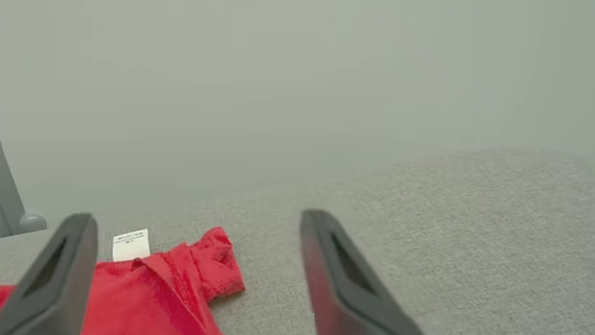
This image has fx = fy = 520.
Q1. am i right that point x=505, y=190 is further from camera than point x=132, y=93
A) Yes B) No
A1. B)

Q2. What's the camera's distance to point x=140, y=50?
A) 0.649 m B) 0.385 m C) 1.092 m
A2. A)

Q3. Is point x=254, y=124 nearer the camera than point x=356, y=178 is?
A) No B) Yes
A3. A)

Q4. Which is more close to camera, point x=340, y=113 or point x=72, y=310?
A) point x=72, y=310 B) point x=340, y=113
A4. A)

Q5. How far does point x=72, y=310 sit from point x=340, y=113?
A) 0.696 m B) 3.343 m C) 1.526 m D) 0.318 m
A5. A)

Q6. Find the real distance, not the image one, between point x=505, y=190 and point x=140, y=50.
A) 0.139 m B) 0.810 m C) 0.250 m D) 0.450 m
A6. D)

